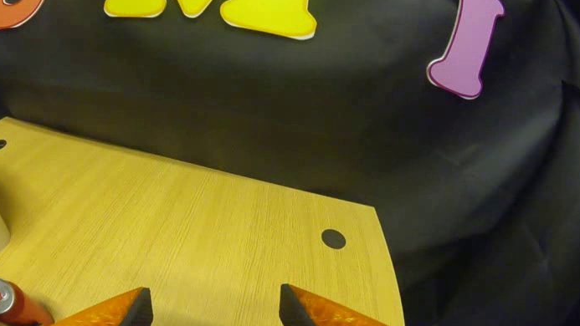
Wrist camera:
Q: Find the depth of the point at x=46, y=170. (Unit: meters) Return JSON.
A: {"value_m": 0.373}
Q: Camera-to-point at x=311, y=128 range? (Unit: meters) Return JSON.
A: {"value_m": 0.473}
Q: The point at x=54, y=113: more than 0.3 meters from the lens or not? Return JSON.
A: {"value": true}
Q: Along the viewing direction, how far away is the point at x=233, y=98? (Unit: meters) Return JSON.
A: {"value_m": 0.432}
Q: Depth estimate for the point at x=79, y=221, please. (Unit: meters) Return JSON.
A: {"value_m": 0.324}
